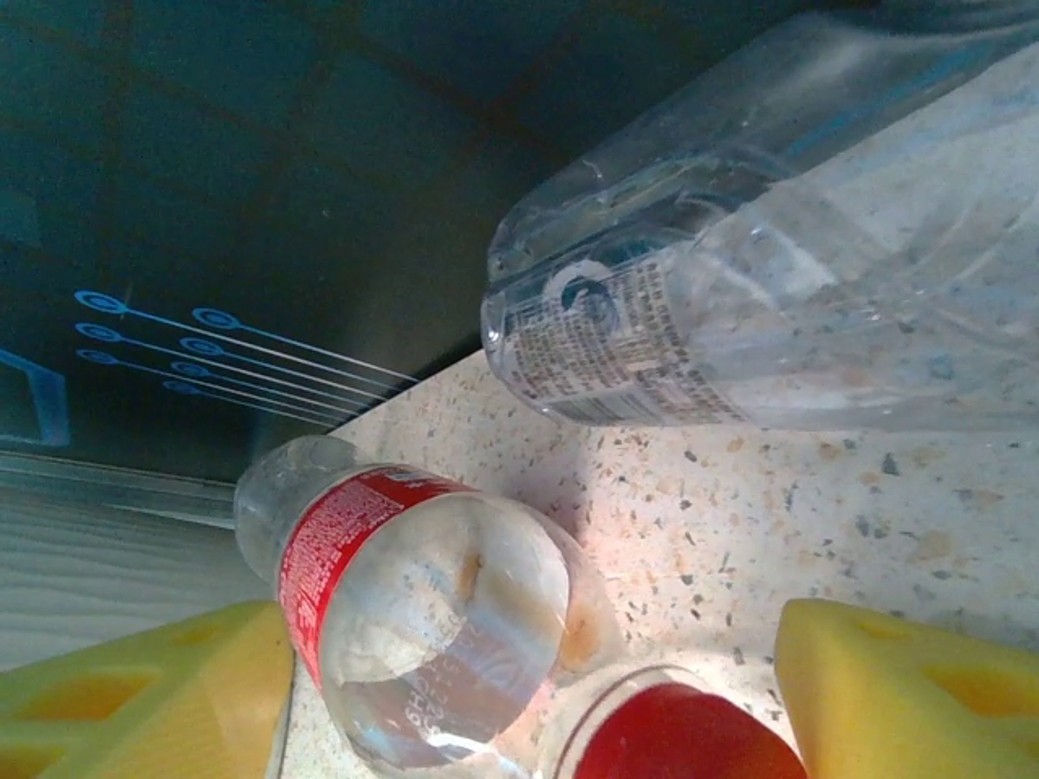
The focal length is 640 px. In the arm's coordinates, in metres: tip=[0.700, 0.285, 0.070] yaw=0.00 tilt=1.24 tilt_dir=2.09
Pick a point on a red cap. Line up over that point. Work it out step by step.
Red cap: pixel (682, 739)
Where the gripper would land: (745, 652)
Offset right in the image ~ 0.018 m (as if seen from straight overhead; perspective puts the point's pixel left of the landing spot)
Offset up in the image ~ -0.014 m
Image right, in the arm's axes = (cos(yaw), sin(yaw)) = (cos(0.00), sin(0.00)) = (1.000, 0.000)
Image up, in the arm's axes = (-sin(yaw), cos(yaw)) = (0.000, 1.000)
Move = offset right * image right + offset up * image up = 0.018 * (1.000, 0.000) + (-0.014) * (0.000, 1.000) = (0.018, -0.014) m
New position = tip + move = (0.700, 0.285) + (0.018, -0.014) = (0.718, 0.271) m
Length of the move = sqrt(0.018**2 + (-0.014)**2) = 0.023 m
Lined up already (within 0.02 m)? 0.023 >= 0.02, so no
